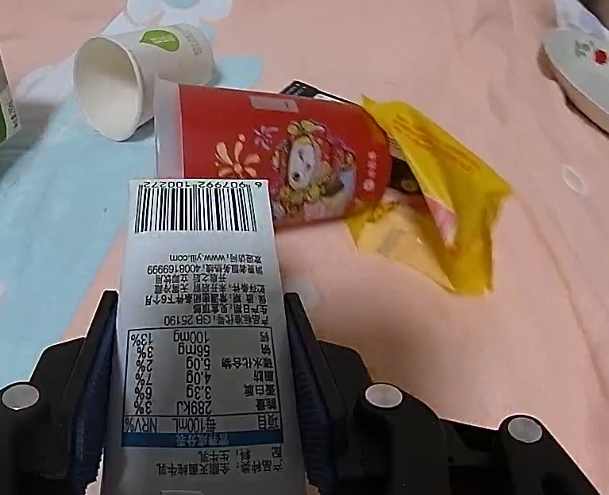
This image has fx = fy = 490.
* **line length the spot at (476, 348) to the yellow wrapper at (437, 199):** 7.7 cm
* **the spot at (391, 449) to the spot at (52, 378) straight line:** 6.1 cm
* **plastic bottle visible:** No
* **the spot at (369, 214) depth value:** 27.5 cm
